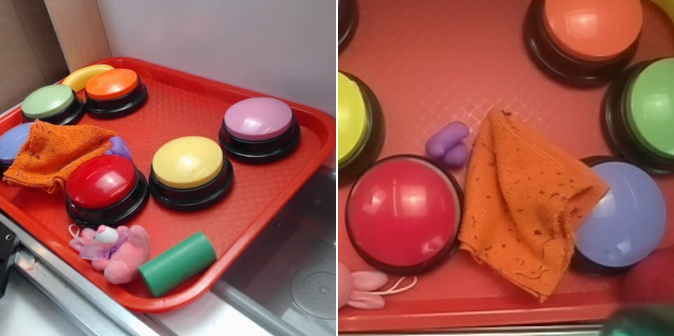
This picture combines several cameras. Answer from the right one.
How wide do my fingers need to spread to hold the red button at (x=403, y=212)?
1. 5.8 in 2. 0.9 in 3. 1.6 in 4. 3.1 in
4. 3.1 in
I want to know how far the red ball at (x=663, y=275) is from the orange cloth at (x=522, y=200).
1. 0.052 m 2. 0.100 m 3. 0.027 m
2. 0.100 m
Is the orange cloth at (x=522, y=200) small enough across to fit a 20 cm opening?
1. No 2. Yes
2. Yes
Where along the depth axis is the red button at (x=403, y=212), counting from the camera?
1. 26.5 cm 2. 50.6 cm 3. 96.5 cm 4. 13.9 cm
1. 26.5 cm
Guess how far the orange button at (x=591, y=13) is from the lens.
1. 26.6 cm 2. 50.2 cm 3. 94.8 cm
1. 26.6 cm
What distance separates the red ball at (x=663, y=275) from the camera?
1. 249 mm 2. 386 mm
1. 249 mm
